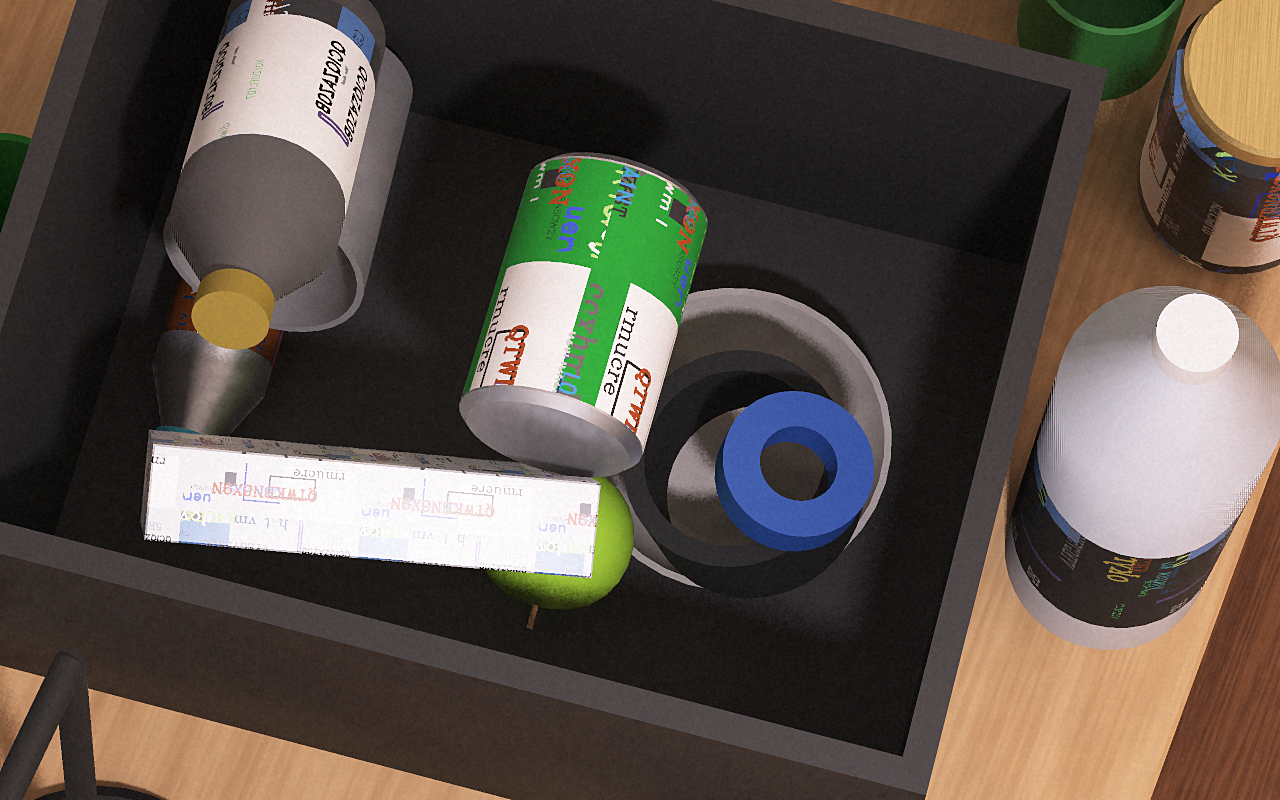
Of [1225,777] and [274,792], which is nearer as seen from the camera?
[274,792]

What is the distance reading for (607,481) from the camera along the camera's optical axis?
1.785 metres

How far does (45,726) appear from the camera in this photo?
1.542 m

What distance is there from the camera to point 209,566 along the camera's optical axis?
185.2 cm

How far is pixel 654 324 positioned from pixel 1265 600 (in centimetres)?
94.8

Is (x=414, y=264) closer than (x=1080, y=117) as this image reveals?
No

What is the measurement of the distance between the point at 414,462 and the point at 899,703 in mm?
269

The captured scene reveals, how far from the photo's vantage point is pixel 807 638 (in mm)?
1844

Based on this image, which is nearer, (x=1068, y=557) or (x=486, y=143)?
(x=1068, y=557)

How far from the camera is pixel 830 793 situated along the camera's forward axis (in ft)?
5.397

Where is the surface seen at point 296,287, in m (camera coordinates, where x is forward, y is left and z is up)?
(1.675, 0.134, 0.044)

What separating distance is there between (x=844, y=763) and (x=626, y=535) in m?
0.205

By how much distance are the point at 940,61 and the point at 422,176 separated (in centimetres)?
30.3

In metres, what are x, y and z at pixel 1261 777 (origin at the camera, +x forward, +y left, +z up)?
(2.499, -0.362, -0.220)

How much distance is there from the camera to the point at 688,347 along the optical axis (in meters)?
1.864

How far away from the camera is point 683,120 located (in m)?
1.832

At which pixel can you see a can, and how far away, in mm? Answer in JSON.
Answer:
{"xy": [584, 315], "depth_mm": 1652}

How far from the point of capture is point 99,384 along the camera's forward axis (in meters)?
1.871
